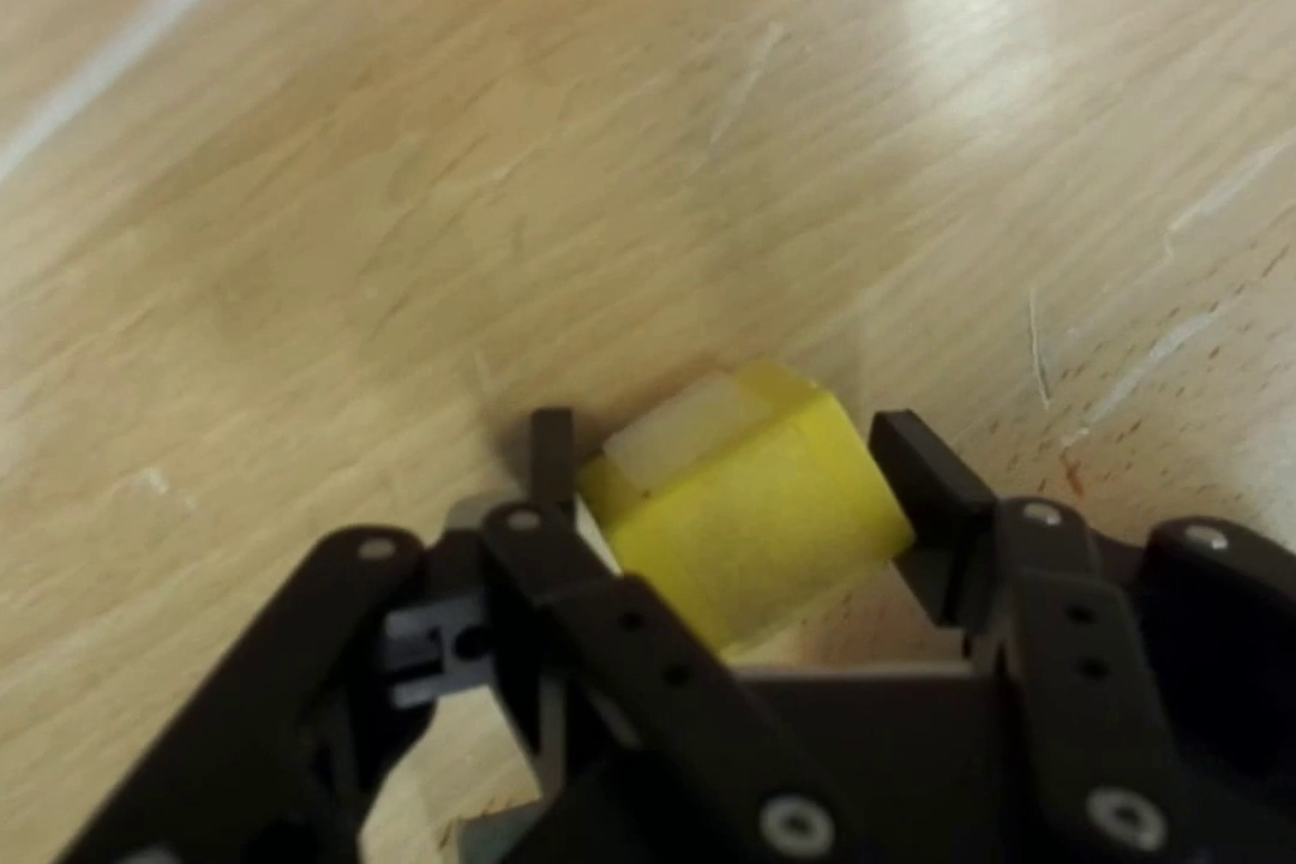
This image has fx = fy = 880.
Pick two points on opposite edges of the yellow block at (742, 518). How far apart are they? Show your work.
Real span ≈ 4.2 cm
Opposite edges: (671, 398), (798, 612)
Span in pixels = √((798 - 671)² + (612 - 398)²) = 249 px
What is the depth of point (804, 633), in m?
0.188
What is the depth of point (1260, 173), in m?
0.171
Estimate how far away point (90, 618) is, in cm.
15.1
